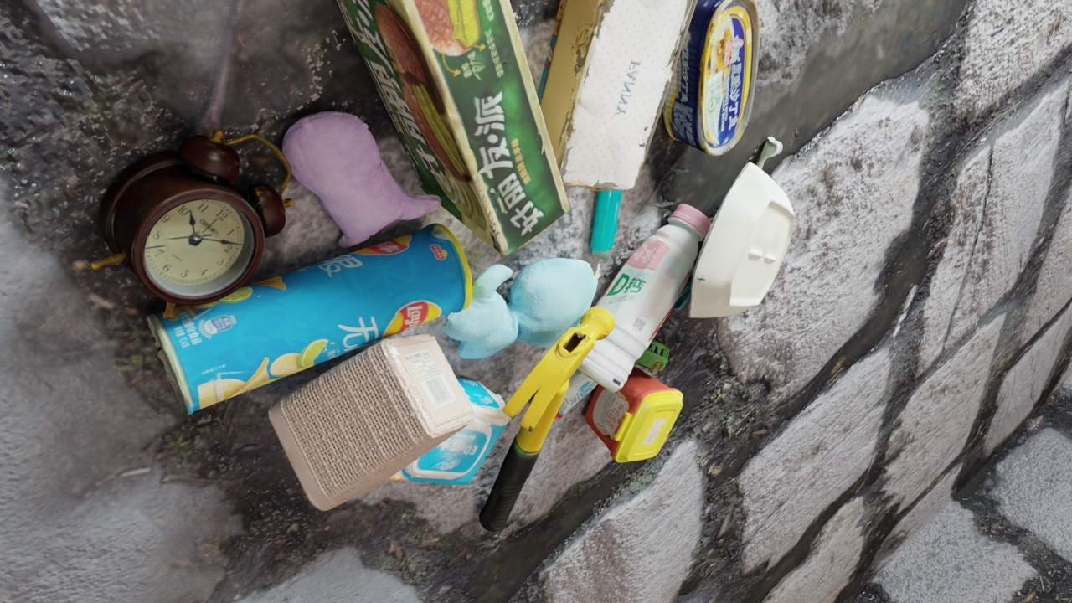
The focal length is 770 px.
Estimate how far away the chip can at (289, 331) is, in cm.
54.1
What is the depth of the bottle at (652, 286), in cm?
76.8
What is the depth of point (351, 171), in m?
0.50
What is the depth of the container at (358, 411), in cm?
57.3
